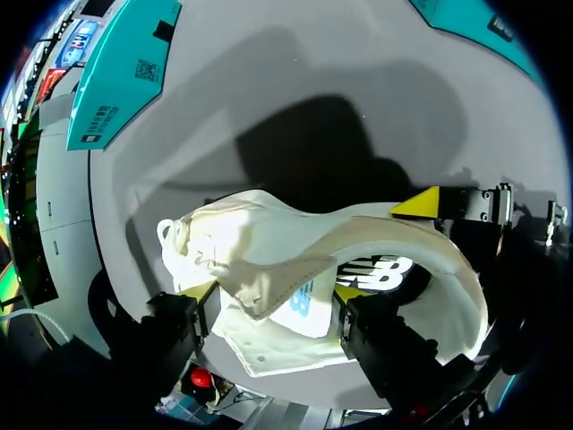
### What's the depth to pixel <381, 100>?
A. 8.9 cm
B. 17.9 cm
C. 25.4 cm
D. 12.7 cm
D

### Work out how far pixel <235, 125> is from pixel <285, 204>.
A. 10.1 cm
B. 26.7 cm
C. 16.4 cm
A

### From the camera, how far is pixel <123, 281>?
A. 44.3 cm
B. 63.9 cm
A

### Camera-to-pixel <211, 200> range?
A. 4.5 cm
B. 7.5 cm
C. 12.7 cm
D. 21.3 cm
D

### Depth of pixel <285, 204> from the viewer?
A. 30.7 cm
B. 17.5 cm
B

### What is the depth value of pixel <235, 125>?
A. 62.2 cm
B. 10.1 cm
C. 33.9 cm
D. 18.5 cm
D

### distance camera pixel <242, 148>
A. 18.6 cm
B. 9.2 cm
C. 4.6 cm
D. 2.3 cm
A

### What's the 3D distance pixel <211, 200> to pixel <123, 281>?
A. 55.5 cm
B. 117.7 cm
A

